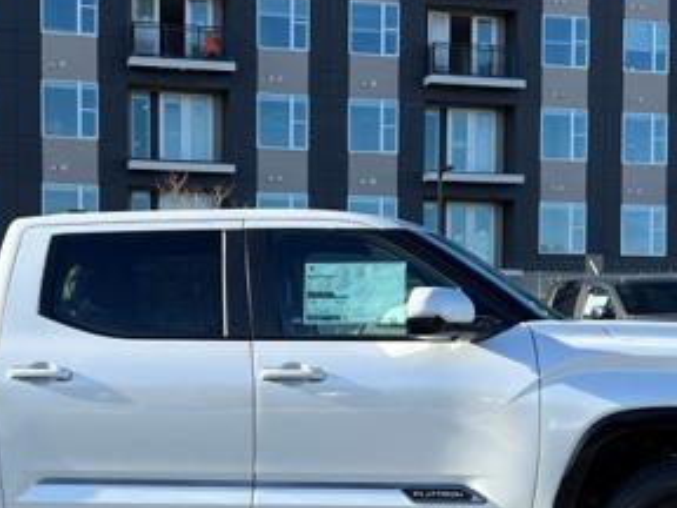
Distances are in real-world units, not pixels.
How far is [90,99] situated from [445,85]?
44.2ft

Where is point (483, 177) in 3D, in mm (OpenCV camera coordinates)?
(5467, -2864, 53091)

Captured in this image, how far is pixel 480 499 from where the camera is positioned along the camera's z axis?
5922 mm

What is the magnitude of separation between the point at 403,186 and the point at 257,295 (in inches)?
1822

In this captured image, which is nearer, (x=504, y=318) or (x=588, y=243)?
(x=504, y=318)

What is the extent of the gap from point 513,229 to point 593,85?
21.5 feet

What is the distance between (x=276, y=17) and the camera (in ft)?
168

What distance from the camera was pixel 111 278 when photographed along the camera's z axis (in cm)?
611

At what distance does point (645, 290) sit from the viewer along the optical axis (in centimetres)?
1723

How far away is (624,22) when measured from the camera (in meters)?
55.8

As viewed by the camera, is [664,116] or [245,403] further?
[664,116]

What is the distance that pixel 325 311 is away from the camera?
607cm

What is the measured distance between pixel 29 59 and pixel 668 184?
25485 millimetres

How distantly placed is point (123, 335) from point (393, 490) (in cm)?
137

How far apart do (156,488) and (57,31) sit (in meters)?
44.7

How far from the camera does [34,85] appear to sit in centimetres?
4835

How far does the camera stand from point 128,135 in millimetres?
49329

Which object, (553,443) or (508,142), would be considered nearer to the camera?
(553,443)

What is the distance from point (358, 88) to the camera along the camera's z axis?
52273 mm

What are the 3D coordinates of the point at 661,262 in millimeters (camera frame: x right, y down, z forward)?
(12799, 381, 55601)

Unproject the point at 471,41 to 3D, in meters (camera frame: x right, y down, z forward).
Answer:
(5.09, -8.18, 54.48)
